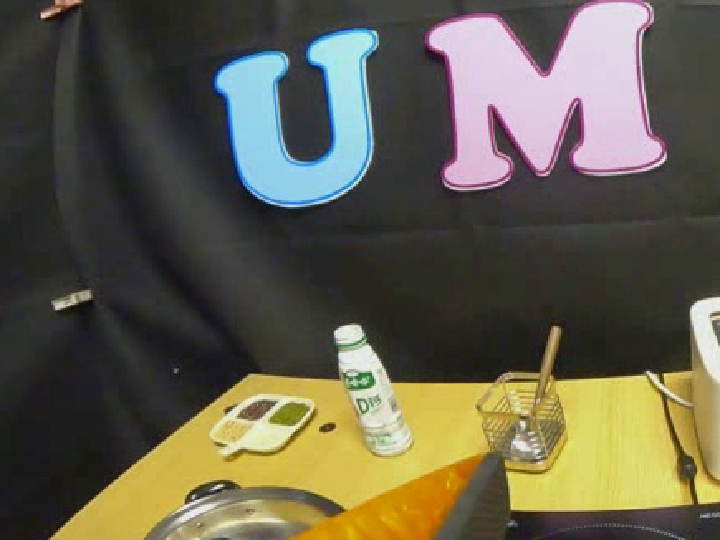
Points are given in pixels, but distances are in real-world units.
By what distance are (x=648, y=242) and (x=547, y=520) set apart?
0.595 metres

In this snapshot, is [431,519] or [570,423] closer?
[431,519]

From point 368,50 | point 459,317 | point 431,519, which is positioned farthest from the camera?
point 459,317

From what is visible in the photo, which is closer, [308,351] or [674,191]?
[674,191]

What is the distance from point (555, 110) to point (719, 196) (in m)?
0.335

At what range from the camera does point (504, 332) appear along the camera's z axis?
0.946 m

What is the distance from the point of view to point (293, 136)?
97.1 centimetres

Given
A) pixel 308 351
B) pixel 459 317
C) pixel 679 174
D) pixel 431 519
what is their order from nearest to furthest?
pixel 431 519 → pixel 679 174 → pixel 459 317 → pixel 308 351

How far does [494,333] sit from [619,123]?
1.584 feet

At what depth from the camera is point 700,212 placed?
755mm

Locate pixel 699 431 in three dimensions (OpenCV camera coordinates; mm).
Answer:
(372, 230, 506)

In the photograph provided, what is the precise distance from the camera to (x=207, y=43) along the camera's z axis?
98.8 centimetres

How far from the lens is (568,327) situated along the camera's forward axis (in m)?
0.896

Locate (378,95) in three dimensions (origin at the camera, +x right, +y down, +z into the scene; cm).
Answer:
(1.3, -33.7, 89.8)

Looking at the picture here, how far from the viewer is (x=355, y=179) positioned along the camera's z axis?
95.6 cm

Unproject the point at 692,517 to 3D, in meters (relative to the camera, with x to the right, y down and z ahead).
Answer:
(0.259, 0.264, 0.361)

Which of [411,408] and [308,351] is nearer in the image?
[411,408]

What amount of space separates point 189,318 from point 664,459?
3.313 feet

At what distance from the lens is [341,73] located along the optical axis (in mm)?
910

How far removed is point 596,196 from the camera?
0.814m

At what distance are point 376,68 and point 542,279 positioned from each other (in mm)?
514

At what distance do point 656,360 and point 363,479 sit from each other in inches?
23.18

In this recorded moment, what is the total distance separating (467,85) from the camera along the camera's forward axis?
0.840 m
